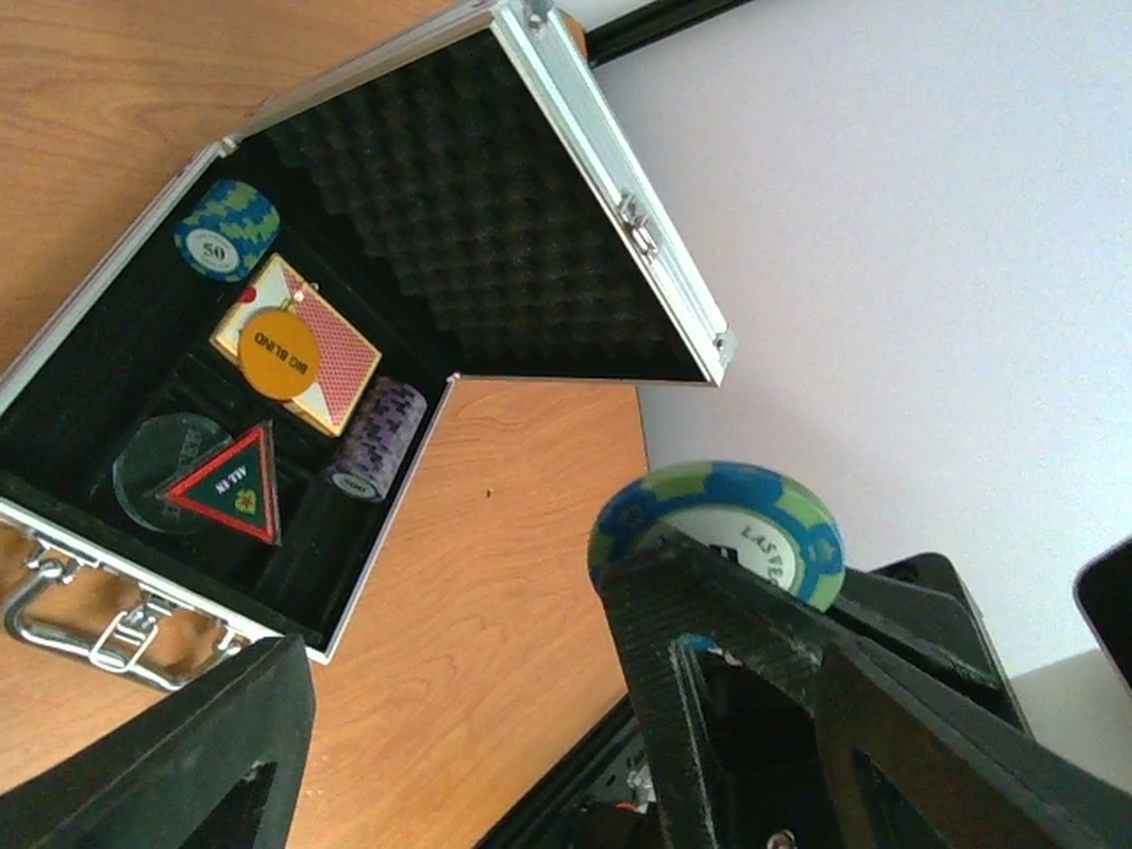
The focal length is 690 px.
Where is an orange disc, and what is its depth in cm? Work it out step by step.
Position in the image: (280, 358)
Opposite edges: (279, 310), (279, 398)
Size in the image = 398 - 310 = 88 px
Actual size: about 4.9 cm
Distance = focal length * actual size / size in the image = 690 * 4.9 / 88 = 38.4 cm
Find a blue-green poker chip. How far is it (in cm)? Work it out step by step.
Position in the image: (749, 512)
Opposite edges: (600, 514), (840, 543)
Size in the image = sqrt((840 - 600)^2 + (543 - 514)^2) = 242 px
Actual size: about 3.6 cm
Distance = focal length * actual size / size in the image = 690 * 3.6 / 242 = 10.3 cm
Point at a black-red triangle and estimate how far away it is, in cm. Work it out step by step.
Position in the image: (230, 487)
Opposite edges: (163, 491), (274, 483)
Size in the image = sqrt((274 - 163)^2 + (491 - 483)^2) = 111 px
Actual size: about 5.6 cm
Distance = focal length * actual size / size in the image = 690 * 5.6 / 111 = 34.8 cm
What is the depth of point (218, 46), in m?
0.40
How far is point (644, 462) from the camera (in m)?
0.79
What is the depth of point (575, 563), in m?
0.66
